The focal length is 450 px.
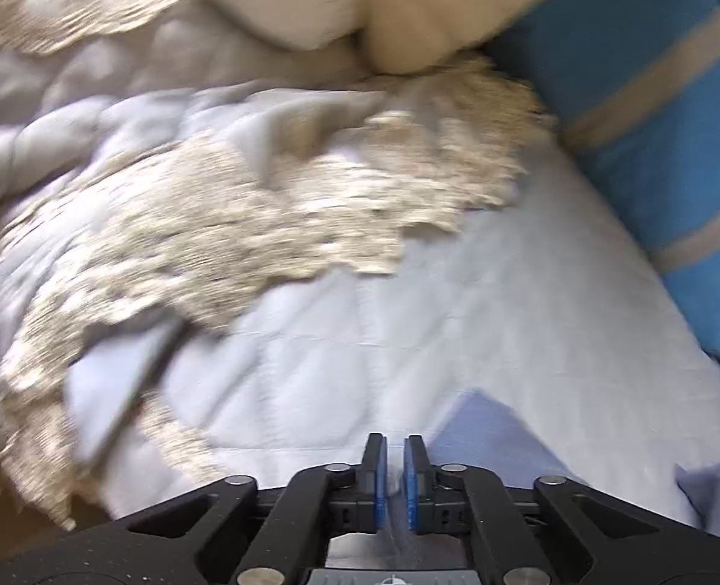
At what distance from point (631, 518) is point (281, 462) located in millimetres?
123

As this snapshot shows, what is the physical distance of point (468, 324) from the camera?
0.775ft

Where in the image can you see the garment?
[493, 437]

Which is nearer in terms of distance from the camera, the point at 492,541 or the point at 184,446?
the point at 492,541

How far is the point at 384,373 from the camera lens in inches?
7.38

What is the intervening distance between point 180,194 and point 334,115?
0.341ft

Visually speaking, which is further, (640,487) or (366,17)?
(366,17)

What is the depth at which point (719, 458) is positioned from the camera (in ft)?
1.217

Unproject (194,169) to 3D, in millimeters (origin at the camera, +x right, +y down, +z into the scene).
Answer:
(-66, -50, 167)

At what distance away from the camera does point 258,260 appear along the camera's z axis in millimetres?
178

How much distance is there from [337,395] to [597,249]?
14.74 inches

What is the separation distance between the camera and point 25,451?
130 mm

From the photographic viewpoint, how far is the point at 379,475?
108 mm

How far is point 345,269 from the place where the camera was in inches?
7.95

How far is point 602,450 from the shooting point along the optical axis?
9.87 inches

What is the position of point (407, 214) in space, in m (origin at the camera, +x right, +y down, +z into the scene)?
(0.025, -0.042, 0.237)

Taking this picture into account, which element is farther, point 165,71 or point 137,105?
point 165,71

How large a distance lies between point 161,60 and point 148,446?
0.706ft
